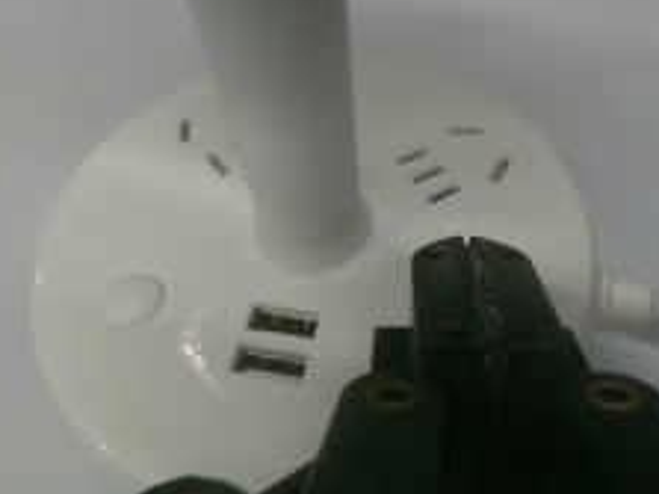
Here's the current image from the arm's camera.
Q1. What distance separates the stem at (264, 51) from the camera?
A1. 3.6 inches from the camera.

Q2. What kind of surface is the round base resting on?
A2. It is resting on a plain, pale, flat surface.

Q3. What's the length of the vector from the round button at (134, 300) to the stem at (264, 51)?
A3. Estimated: 2.4 inches.

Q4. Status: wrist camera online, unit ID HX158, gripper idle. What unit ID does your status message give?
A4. The unit ID is HX158.

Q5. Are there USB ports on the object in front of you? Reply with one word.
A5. Yes

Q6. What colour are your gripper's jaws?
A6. My gripper's jaws are black.

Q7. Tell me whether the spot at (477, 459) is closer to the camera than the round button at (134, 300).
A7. yes

